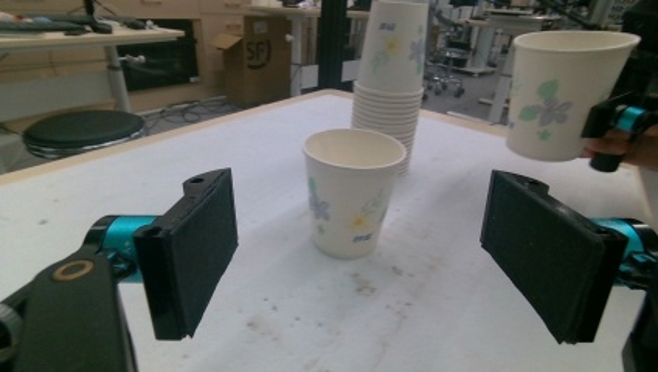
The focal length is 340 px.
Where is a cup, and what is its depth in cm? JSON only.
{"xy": [354, 157], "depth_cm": 27.3}
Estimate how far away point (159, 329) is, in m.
0.07
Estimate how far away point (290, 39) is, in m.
2.31
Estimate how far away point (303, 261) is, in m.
0.25
